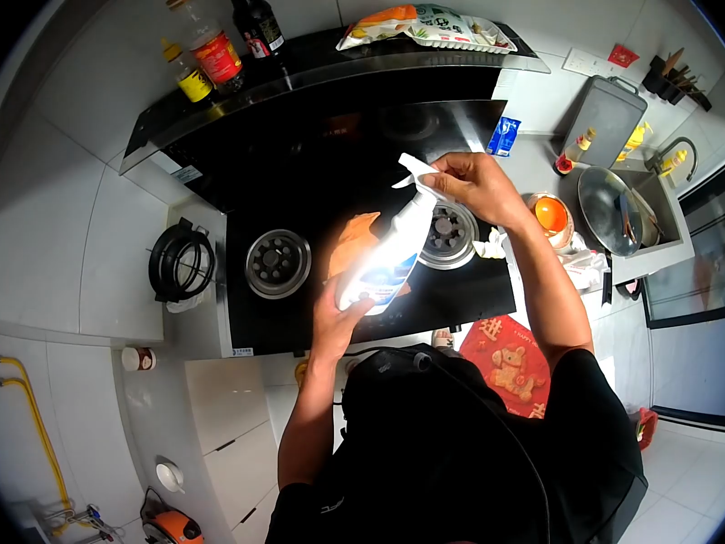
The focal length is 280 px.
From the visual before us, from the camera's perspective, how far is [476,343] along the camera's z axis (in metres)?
1.450

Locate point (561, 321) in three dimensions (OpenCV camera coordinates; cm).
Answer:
(28.8, 6.9, 32.2)

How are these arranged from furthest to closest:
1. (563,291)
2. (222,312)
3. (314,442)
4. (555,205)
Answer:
(222,312), (555,205), (314,442), (563,291)

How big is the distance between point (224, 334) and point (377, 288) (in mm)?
615

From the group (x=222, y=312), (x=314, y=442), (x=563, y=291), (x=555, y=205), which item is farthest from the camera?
(x=222, y=312)

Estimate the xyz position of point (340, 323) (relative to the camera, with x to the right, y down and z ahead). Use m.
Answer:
(-0.034, 0.081, 0.433)

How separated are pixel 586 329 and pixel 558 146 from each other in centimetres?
87.5

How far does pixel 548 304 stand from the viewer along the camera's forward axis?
32.8 cm

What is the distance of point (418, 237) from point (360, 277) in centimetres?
10.3

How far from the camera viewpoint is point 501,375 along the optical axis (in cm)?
138.3

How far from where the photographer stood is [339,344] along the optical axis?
429 mm

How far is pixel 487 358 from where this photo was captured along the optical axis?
1.407m

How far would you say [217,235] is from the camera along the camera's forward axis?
0.874 metres

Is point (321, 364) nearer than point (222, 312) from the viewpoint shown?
Yes

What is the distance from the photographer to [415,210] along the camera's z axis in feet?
1.199

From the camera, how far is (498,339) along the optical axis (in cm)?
142.0

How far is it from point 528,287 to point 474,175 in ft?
0.578

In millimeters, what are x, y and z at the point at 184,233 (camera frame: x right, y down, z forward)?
(-583, -130, 769)

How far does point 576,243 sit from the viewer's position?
0.713 m

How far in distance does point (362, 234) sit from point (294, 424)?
51.4cm

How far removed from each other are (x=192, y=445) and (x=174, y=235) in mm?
815

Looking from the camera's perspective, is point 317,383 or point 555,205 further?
point 555,205

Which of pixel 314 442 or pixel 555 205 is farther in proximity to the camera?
pixel 555 205
